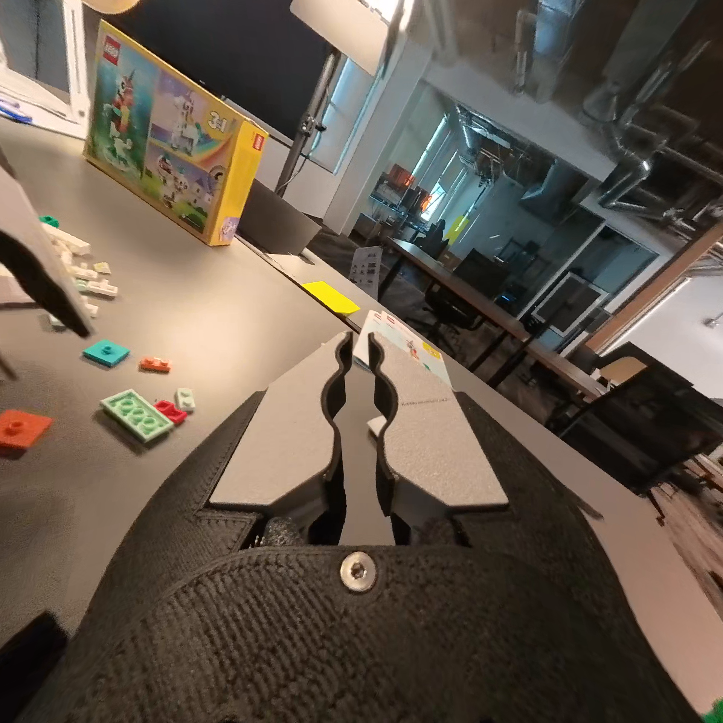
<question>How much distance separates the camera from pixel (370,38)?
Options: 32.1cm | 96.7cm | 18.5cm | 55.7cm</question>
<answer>55.7cm</answer>
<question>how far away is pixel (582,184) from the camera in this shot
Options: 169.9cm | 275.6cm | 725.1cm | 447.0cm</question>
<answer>447.0cm</answer>
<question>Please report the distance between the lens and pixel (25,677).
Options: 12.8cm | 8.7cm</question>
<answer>8.7cm</answer>
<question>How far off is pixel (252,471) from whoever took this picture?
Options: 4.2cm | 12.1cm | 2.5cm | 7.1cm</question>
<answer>7.1cm</answer>
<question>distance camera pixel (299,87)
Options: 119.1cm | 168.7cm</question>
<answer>168.7cm</answer>
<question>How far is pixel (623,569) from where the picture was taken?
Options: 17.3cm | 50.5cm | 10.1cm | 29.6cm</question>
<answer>29.6cm</answer>
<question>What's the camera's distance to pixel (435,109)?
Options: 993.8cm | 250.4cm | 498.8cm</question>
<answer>498.8cm</answer>
